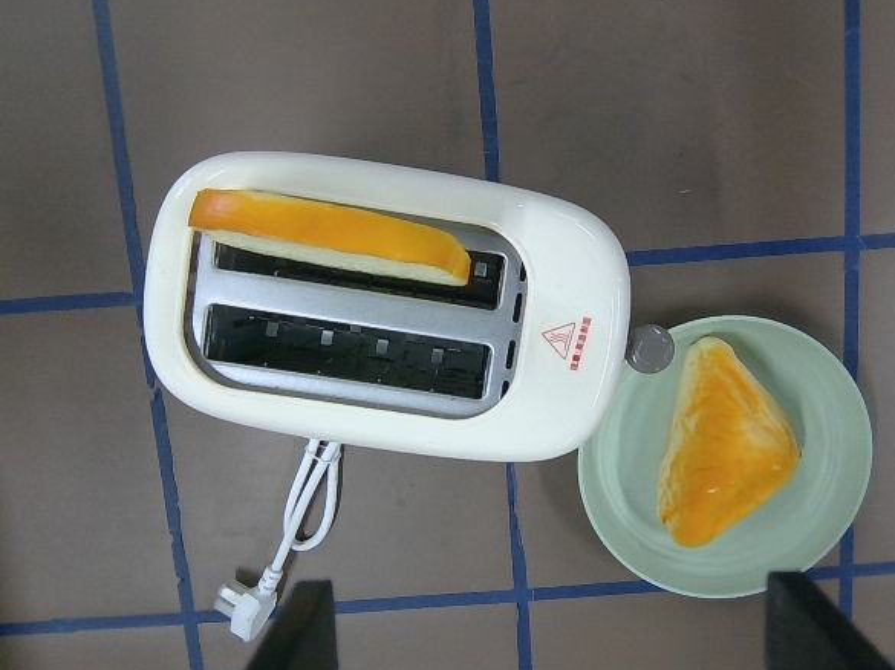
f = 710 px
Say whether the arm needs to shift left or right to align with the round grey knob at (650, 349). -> Right.
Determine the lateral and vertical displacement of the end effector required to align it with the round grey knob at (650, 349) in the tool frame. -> Right by 0.064 m and up by 0.033 m.
